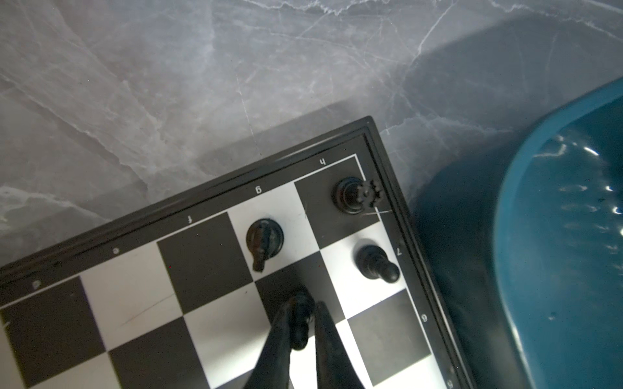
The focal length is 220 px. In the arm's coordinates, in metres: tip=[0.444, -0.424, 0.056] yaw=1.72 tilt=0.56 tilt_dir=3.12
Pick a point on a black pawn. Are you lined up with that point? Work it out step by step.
Black pawn: pixel (300, 316)
Spot straight below the gripper: (302, 316)
Offset right in the image: about -0.001 m
Offset up in the image: about 0.001 m
Image right, in the arm's axes = (cos(yaw), sin(yaw)) = (cos(1.72), sin(1.72)) = (-0.149, 0.989)
Image up, in the arm's axes = (-sin(yaw), cos(yaw)) = (-0.989, -0.149)
Move = offset right * image right + offset up * image up = -0.001 * (-0.149, 0.989) + 0.001 * (-0.989, -0.149) = (-0.001, -0.001) m
Target = tip + move = (0.444, -0.424) + (-0.001, -0.001) = (0.443, -0.425) m
Length of the move = sqrt((-0.001)^2 + (-0.001)^2) = 0.001 m
Lined up (within 0.02 m)? 0.001 < 0.02, so yes
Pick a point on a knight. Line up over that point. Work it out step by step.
Knight: pixel (265, 239)
Spot straight below the gripper: (302, 316)
Offset right in the image: about -0.015 m
Offset up in the image: about 0.033 m
Image right, in the arm's axes = (cos(yaw), sin(yaw)) = (cos(1.72), sin(1.72)) = (-0.149, 0.989)
Image up, in the arm's axes = (-sin(yaw), cos(yaw)) = (-0.989, -0.149)
Move = offset right * image right + offset up * image up = -0.015 * (-0.149, 0.989) + 0.033 * (-0.989, -0.149) = (-0.030, -0.020) m
Target = tip + move = (0.444, -0.424) + (-0.030, -0.020) = (0.414, -0.444) m
Length of the move = sqrt((-0.030)^2 + (-0.020)^2) = 0.036 m
Lined up already (within 0.02 m)? 0.036 >= 0.02, so no
